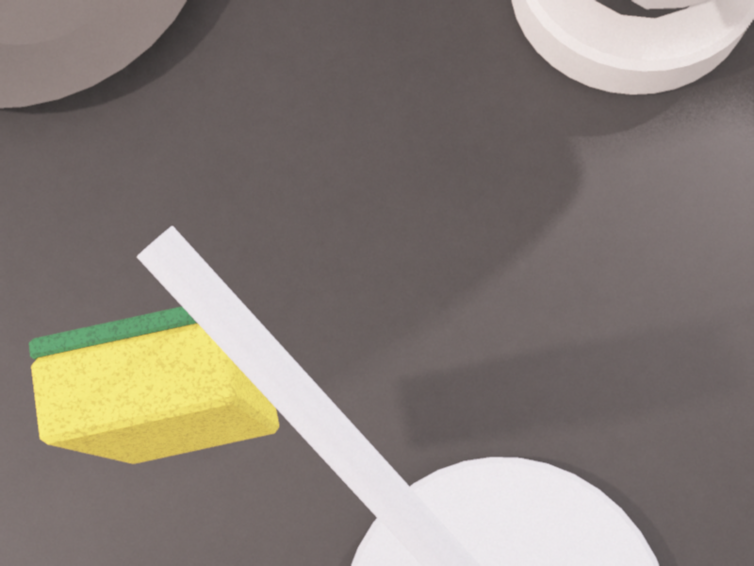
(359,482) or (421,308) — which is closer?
(359,482)

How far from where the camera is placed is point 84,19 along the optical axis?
21.28 inches

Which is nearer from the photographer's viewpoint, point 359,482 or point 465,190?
point 359,482

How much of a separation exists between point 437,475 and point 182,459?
0.428 feet

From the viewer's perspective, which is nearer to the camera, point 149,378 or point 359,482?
point 359,482

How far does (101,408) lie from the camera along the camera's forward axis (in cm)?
27.7

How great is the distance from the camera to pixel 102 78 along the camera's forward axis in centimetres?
51.2

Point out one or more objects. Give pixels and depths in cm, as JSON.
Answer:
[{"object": "sponge", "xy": [143, 390], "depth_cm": 27.8}]

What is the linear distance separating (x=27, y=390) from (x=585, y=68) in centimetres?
34.0

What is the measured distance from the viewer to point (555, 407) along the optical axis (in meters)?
0.478

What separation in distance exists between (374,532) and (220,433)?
0.487 feet

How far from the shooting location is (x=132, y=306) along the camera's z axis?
19.70 inches

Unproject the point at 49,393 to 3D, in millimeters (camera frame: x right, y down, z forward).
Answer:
(-97, 33, 279)

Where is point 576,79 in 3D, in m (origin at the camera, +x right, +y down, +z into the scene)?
(0.110, -0.112, 0.518)

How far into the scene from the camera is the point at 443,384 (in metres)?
0.483

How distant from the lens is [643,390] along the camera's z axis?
47.9 cm

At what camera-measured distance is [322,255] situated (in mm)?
503

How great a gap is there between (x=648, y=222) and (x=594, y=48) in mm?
96
